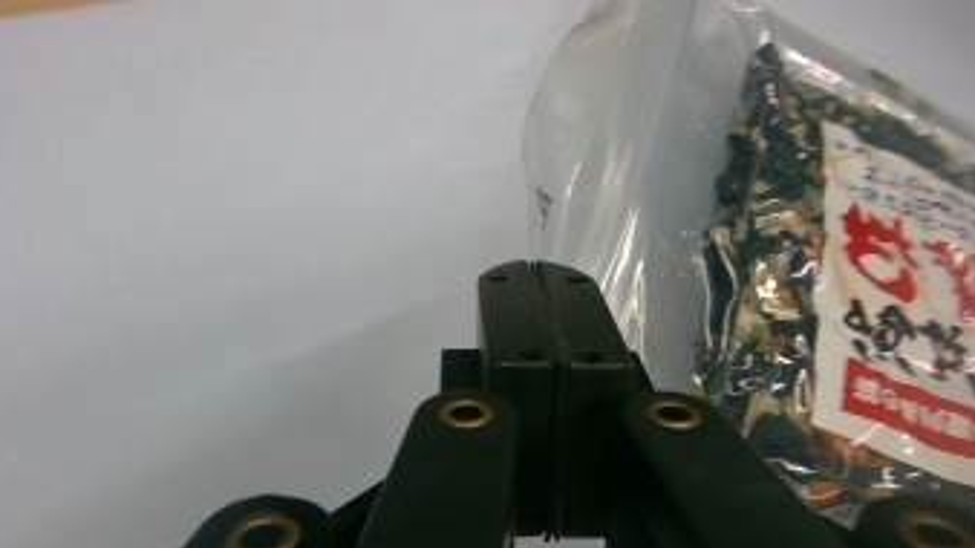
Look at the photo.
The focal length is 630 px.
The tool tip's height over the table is 3.2 cm.
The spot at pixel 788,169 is 1.5 cm above the table.
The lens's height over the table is 12.2 cm.
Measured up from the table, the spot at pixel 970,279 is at 1.6 cm.
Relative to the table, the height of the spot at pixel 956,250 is 1.6 cm.
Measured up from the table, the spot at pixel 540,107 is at 0.0 cm.
